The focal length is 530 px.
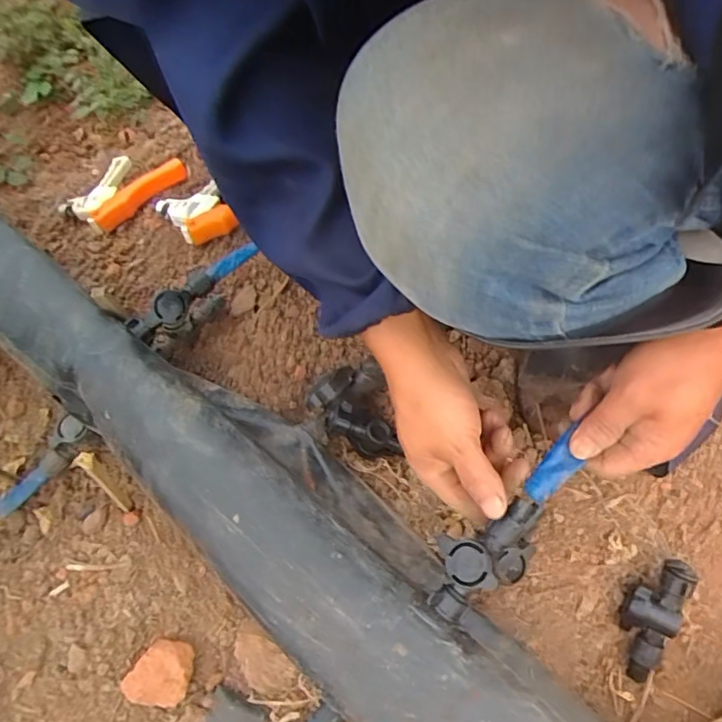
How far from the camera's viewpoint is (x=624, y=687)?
42.2 centimetres

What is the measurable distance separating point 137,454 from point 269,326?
0.648 ft

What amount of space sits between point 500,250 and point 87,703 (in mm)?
472

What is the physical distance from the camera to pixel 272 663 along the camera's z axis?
408mm

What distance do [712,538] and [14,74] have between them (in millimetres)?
1293

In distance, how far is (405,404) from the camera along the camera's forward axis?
35.5 centimetres

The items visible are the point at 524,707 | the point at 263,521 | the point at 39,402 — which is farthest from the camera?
the point at 39,402

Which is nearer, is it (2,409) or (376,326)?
(376,326)

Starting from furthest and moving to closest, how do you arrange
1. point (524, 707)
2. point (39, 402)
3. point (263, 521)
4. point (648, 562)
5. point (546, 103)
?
point (39, 402), point (648, 562), point (263, 521), point (524, 707), point (546, 103)

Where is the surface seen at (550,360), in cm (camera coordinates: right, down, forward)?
(18.0, 0.0, 50.3)

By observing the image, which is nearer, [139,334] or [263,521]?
[263,521]

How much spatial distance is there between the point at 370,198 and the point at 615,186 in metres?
0.088

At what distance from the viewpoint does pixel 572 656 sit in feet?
1.383

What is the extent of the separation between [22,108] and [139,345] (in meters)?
0.858

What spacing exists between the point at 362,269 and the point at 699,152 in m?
0.188

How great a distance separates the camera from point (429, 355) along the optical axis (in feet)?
1.153

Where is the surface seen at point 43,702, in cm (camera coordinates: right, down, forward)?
(-25.6, 27.5, 42.7)

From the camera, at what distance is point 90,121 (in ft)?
3.371

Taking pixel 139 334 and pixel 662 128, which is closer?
pixel 662 128

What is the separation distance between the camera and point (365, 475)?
49.4 cm

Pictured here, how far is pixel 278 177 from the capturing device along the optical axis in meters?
0.334

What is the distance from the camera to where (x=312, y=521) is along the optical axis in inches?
15.10

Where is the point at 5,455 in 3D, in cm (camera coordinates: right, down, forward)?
(-36.8, 9.8, 54.8)
